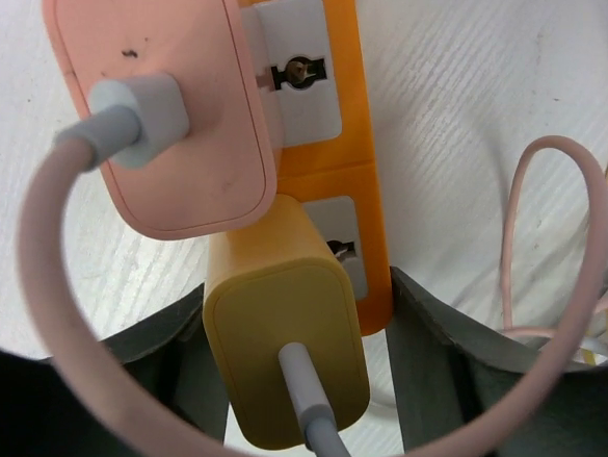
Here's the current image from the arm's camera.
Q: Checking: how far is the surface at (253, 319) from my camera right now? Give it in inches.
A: 3.2
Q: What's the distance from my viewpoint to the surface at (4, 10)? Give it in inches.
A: 4.9
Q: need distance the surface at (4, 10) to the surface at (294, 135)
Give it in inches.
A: 3.9
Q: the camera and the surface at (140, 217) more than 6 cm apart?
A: yes
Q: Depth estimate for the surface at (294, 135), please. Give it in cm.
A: 10.7
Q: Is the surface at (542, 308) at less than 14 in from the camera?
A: yes
